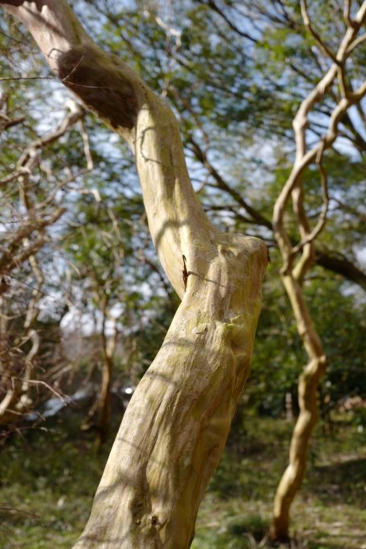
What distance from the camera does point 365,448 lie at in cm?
1064

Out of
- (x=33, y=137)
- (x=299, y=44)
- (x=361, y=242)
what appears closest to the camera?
(x=33, y=137)

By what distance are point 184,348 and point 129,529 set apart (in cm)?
54

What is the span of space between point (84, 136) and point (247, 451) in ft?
19.9

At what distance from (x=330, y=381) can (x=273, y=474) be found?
2.35 metres

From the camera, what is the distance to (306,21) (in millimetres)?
5886

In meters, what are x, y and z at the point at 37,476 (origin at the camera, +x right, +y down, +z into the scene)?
(-1.99, 2.78, 8.98)

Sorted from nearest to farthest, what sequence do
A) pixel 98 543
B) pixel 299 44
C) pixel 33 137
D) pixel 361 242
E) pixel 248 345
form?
pixel 98 543 → pixel 248 345 → pixel 33 137 → pixel 299 44 → pixel 361 242

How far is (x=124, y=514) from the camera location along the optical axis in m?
1.61

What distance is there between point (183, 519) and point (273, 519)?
5251 millimetres

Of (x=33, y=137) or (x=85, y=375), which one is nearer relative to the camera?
(x=33, y=137)

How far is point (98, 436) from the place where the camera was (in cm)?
1034

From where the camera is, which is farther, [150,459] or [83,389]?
[83,389]

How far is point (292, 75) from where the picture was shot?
9.98 m

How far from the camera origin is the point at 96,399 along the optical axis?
38.9ft

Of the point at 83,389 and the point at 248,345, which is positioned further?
the point at 83,389

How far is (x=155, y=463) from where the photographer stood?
170 cm

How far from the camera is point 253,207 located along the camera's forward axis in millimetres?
10927

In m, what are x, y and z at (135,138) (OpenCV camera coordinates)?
(-0.19, -0.55, 2.67)

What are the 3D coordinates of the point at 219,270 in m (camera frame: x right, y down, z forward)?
(0.12, -0.01, 2.13)

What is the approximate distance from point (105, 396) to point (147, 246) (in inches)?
97.2

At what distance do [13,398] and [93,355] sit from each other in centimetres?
475

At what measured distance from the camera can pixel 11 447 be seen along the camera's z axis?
9.79 m
